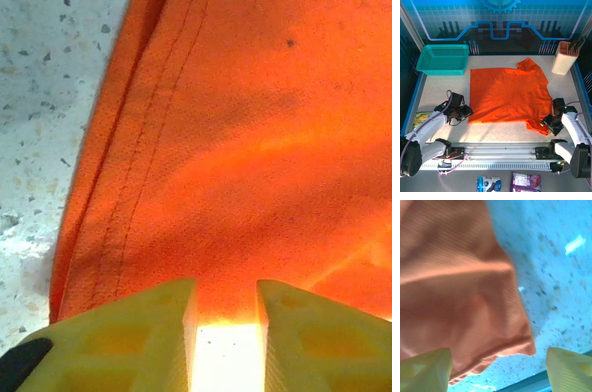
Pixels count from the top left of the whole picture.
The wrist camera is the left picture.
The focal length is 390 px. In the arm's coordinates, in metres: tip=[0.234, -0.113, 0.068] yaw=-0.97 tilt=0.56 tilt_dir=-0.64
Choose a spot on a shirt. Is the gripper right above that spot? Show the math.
Shirt: at (320, 116)
Going straight down, the gripper lands at: (147, 212)
Gap right in the image ≈ 0.079 m
Gap up in the image ≈ 0.027 m
Image right, in the arm's axes = (cos(yaw), sin(yaw)) = (cos(-0.97), sin(-0.97)) = (0.565, -0.825)
Image up, in the arm's axes = (-sin(yaw), cos(yaw)) = (0.825, 0.565)
Move = gap right × image right + gap up × image up = 0.079 × (0.565, -0.825) + 0.027 × (0.825, 0.565) = (0.067, -0.050) m
Goal = tip + move = (0.234, -0.113) + (0.067, -0.050) = (0.301, -0.163) m
Length of the move = √(0.067² + (-0.050)²) = 0.084 m
Lined up (within 0.02 m)? 0.084 ≥ 0.02, so no
